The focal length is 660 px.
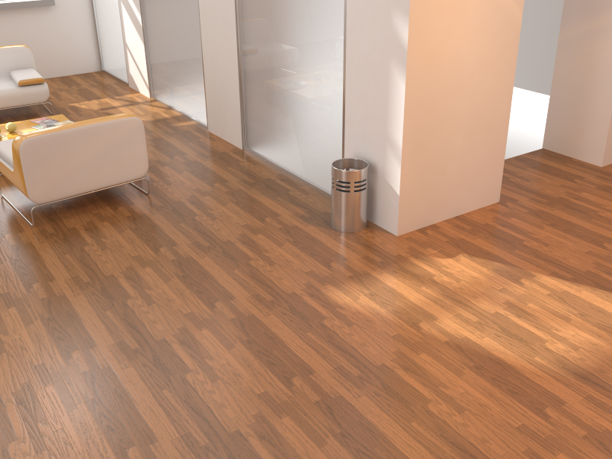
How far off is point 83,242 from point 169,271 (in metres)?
0.76

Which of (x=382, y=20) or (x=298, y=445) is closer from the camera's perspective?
(x=298, y=445)

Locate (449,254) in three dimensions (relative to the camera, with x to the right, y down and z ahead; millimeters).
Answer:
(909, 158, 4216)

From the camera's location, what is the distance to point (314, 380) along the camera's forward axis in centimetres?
312

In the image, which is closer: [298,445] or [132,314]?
[298,445]

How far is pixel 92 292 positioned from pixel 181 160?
2.21 meters

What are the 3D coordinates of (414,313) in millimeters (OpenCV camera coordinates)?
(588, 456, 3617)

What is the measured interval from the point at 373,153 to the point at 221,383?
6.57 feet

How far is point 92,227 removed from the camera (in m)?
4.61

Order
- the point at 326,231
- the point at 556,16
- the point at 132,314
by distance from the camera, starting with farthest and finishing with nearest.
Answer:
the point at 556,16 → the point at 326,231 → the point at 132,314

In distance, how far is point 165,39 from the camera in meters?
6.95

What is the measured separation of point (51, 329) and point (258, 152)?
2.80m

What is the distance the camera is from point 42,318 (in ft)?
11.8

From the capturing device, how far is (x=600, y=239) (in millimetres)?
4383

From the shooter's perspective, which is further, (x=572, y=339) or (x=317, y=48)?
(x=317, y=48)

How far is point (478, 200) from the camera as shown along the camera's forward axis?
4.81 m

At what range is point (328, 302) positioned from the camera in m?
3.73

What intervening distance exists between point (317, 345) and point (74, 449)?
1234 millimetres

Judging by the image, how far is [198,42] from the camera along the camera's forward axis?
6301 millimetres

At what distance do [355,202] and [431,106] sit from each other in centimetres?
79

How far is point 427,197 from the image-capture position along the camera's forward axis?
4.48 m

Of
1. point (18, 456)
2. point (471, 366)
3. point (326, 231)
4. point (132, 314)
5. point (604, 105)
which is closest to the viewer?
point (18, 456)

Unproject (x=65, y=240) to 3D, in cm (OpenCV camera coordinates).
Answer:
(-162, 7, 444)
